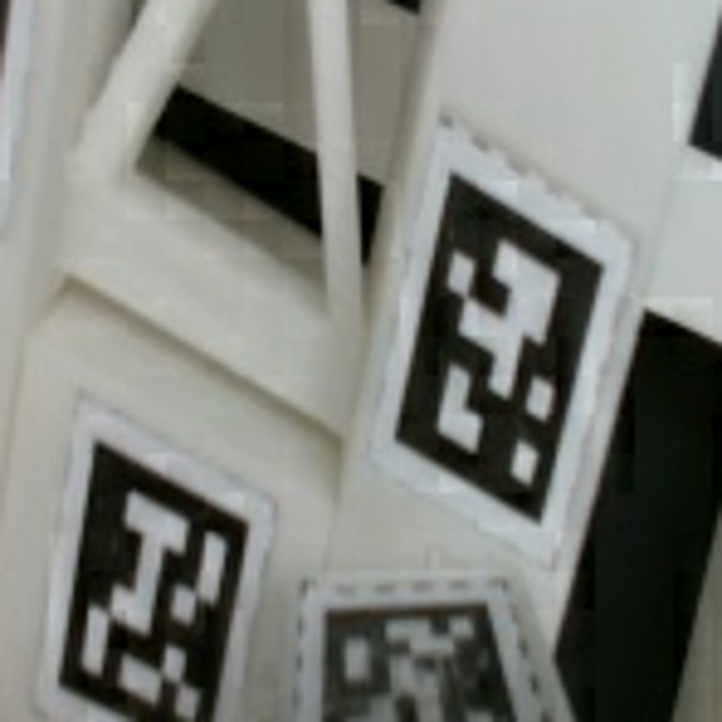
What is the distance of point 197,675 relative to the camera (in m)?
0.099

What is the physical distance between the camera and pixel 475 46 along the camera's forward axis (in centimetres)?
8.9

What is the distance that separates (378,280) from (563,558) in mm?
30

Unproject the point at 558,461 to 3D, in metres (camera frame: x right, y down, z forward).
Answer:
(0.024, 0.007, 0.094)

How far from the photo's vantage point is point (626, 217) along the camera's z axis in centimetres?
9.1

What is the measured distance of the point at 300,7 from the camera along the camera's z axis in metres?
0.154

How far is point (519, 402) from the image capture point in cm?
9.4

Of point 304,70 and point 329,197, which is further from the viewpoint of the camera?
point 304,70

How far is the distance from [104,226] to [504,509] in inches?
2.15

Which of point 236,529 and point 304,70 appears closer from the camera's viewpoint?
point 236,529

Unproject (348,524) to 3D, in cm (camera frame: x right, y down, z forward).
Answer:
(-0.2, 1.2, 9.6)

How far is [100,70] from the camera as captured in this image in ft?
0.335

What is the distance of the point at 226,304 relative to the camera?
0.100 meters

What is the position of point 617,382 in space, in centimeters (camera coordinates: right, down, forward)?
(3.1, 0.2, 9.3)

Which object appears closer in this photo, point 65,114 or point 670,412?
point 65,114

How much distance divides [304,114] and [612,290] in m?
0.081

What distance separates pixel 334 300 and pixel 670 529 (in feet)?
0.440

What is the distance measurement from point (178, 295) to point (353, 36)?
6.6cm

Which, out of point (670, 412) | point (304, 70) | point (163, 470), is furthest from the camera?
point (670, 412)

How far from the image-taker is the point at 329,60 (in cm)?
9.8

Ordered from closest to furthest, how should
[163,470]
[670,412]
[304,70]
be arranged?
[163,470] → [304,70] → [670,412]

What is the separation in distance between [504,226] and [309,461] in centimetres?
3.0

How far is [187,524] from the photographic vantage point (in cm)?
9.3
